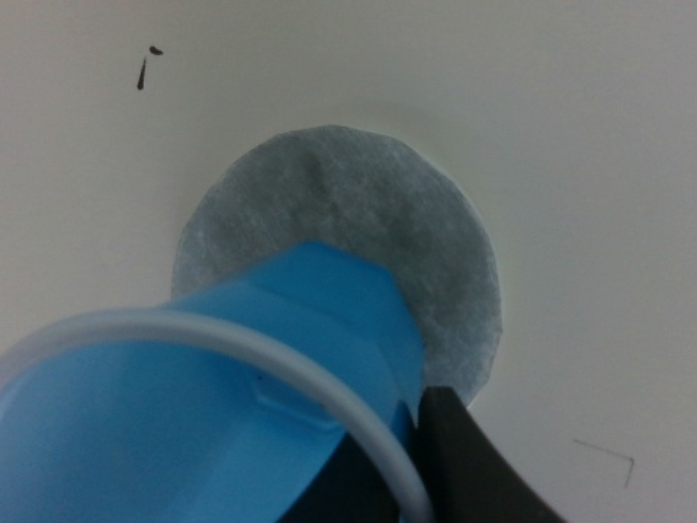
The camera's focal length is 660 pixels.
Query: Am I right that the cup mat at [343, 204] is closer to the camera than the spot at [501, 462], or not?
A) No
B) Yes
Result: A)
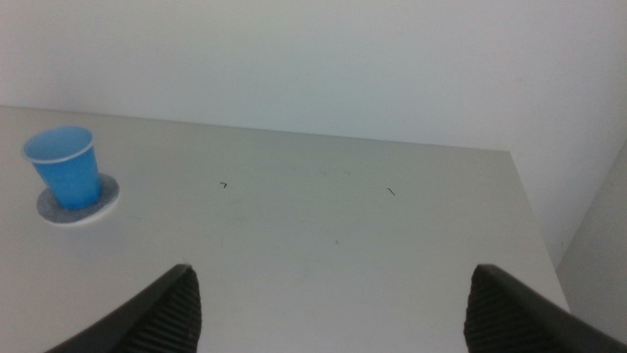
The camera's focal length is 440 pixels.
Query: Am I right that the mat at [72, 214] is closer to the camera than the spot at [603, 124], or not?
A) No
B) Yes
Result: B)
